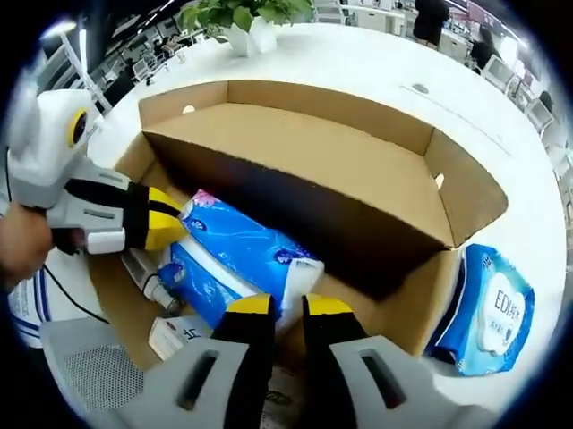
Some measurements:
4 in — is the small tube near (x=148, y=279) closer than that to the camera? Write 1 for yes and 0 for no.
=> 0
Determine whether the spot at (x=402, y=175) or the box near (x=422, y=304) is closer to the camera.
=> The box near (x=422, y=304)
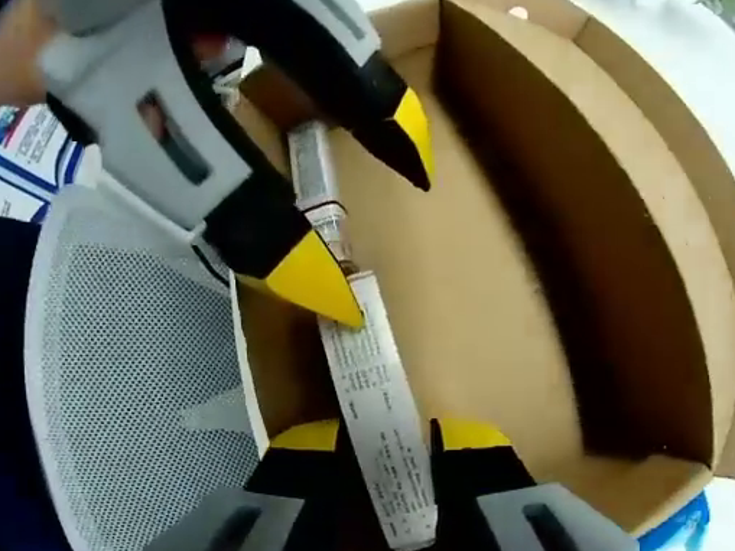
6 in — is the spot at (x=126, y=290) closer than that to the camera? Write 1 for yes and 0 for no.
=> 0
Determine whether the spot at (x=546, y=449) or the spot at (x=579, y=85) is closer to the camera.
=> The spot at (x=579, y=85)
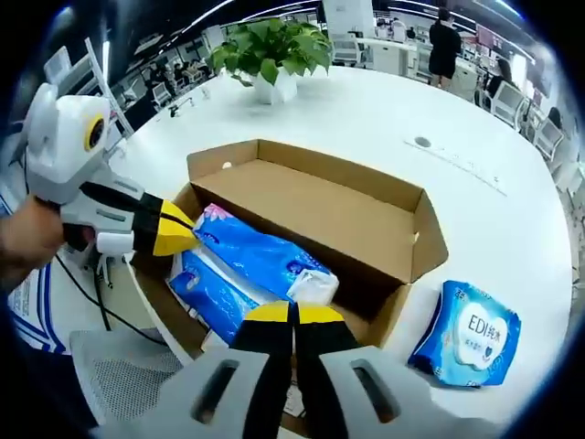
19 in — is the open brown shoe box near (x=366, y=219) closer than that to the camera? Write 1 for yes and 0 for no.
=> 1
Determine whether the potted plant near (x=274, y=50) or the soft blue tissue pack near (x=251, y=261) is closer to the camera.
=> The soft blue tissue pack
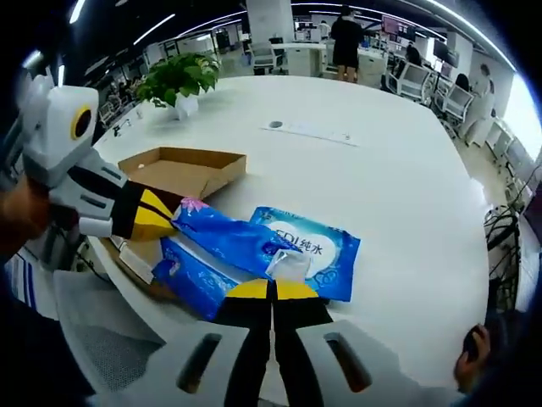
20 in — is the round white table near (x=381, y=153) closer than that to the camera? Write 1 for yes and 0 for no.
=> 1
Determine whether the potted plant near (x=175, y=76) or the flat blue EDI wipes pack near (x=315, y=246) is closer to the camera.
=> The flat blue EDI wipes pack
